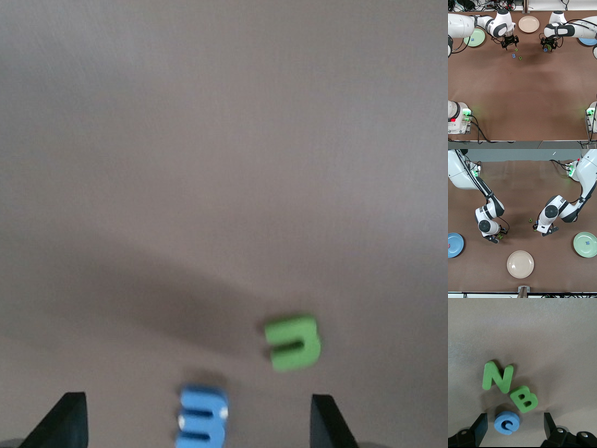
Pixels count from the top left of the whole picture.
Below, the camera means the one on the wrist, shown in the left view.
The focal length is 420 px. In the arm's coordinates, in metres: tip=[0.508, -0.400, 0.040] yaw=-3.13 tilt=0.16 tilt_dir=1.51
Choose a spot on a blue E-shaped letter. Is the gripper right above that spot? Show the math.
Blue E-shaped letter: at (202, 420)
Going straight down, the gripper lands at: (205, 363)
Error right in the image ≈ -0.002 m
Error up in the image ≈ -0.027 m
Image right, in the arm's axes = (cos(yaw), sin(yaw)) = (cos(-3.13), sin(-3.13)) = (-1.000, -0.012)
Image up, in the arm's axes = (-sin(yaw), cos(yaw)) = (0.012, -1.000)
Move = error right × image right + error up × image up = -0.002 × (-1.000, -0.012) + (-0.027) × (0.012, -1.000) = (0.002, 0.027) m
Target = tip + move = (0.508, -0.400) + (0.002, 0.027) = (0.510, -0.373) m
Length of the move = √(0.002² + 0.027²) = 0.027 m
Lined up (within 0.02 m)? 0.027 ≥ 0.02, so no
